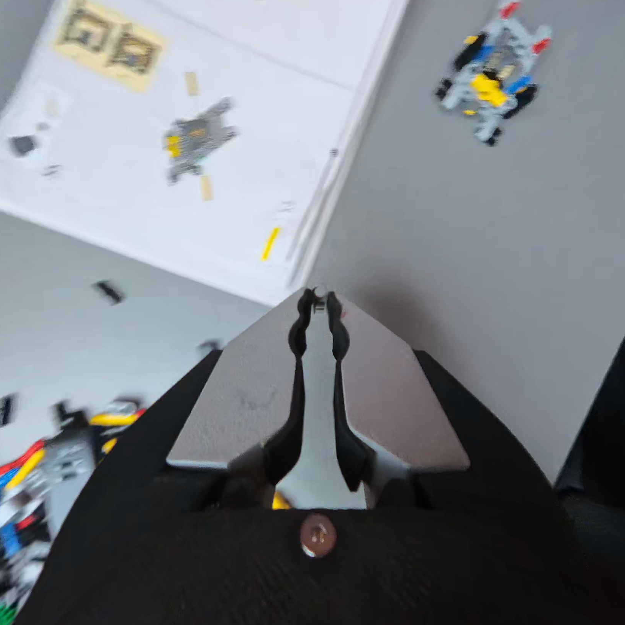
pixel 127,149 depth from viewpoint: 7.7 inches
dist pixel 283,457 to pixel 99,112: 9.3 inches
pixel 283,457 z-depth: 2.8 inches
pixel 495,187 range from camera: 8.7 inches
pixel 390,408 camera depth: 3.0 inches
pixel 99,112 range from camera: 7.7 inches
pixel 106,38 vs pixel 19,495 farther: pixel 106,38
